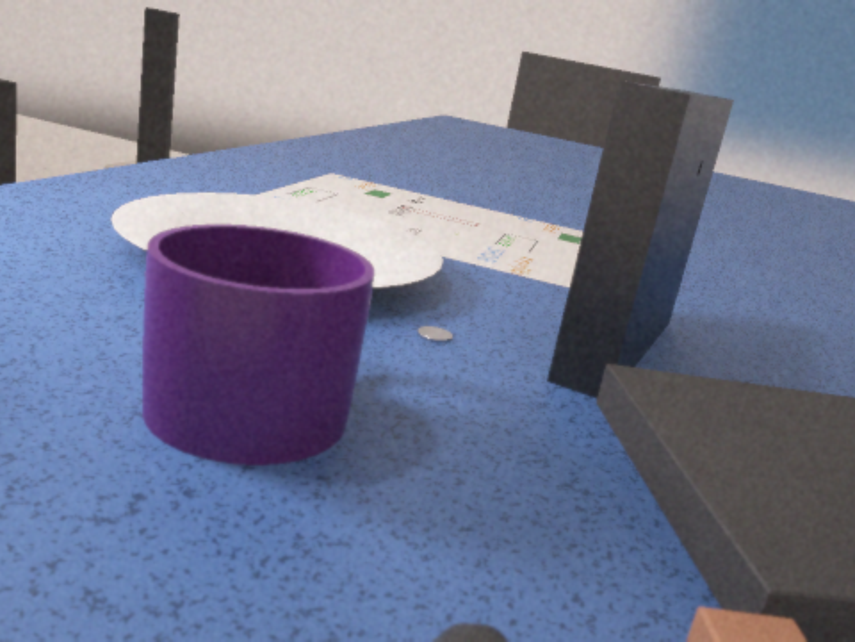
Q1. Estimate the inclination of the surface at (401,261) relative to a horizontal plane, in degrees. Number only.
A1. 17

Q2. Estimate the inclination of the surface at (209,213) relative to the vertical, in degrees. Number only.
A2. 71

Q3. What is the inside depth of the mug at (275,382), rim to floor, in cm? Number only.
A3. 5.9

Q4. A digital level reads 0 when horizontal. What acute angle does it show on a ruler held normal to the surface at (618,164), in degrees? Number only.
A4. 0

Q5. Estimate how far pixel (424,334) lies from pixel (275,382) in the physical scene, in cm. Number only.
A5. 16.1

